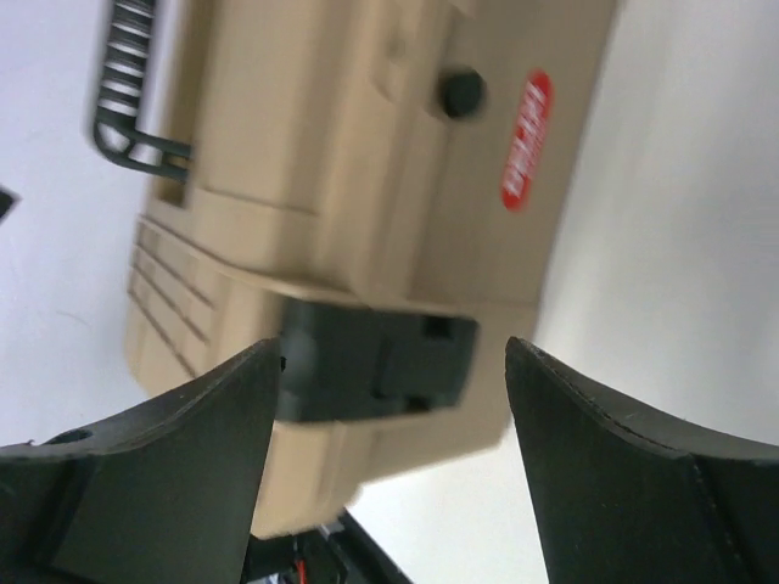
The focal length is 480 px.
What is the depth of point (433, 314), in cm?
22.6
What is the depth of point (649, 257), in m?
0.274
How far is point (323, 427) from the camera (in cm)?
19.7
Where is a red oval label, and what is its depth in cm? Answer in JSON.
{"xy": [526, 140], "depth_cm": 27.6}
